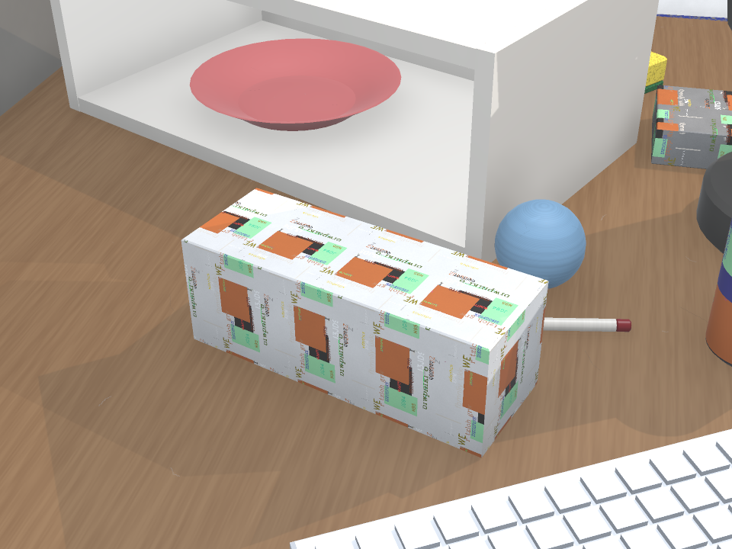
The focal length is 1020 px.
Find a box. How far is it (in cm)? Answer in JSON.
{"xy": [368, 316], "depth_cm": 51.7}
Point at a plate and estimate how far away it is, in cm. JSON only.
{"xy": [295, 82], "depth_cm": 88.1}
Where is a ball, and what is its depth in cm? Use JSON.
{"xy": [541, 241], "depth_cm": 61.2}
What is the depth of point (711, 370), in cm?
58.1
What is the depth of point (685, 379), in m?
0.575
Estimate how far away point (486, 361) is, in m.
0.488
